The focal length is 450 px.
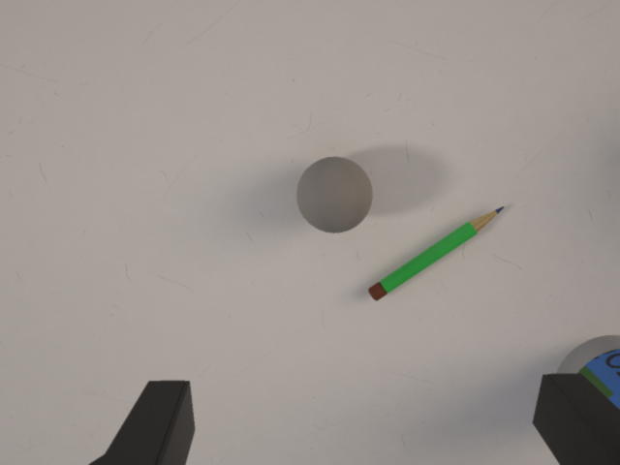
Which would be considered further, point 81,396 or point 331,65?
point 81,396

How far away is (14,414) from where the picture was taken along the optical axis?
0.299 m

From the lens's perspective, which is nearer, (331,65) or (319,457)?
(331,65)

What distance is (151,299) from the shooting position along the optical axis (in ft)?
0.902

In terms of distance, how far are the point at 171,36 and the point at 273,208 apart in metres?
0.103

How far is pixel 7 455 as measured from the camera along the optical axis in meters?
0.309

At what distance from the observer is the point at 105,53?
0.230 m

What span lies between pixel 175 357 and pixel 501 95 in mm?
247

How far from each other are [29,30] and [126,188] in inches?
3.50

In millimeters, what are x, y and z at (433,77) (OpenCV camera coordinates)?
(65, -82, 238)

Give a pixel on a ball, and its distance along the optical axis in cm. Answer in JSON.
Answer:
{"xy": [334, 195], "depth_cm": 21.7}

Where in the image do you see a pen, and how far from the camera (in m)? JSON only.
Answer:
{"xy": [430, 256], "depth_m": 0.262}

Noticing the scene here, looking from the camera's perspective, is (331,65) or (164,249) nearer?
(331,65)

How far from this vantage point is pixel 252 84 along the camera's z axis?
237 millimetres

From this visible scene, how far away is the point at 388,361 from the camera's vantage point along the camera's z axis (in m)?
0.294

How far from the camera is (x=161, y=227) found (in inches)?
10.25

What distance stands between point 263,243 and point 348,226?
2.41 inches

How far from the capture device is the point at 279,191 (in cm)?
25.6

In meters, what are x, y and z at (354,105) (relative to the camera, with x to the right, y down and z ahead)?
(0.024, -0.068, 0.242)
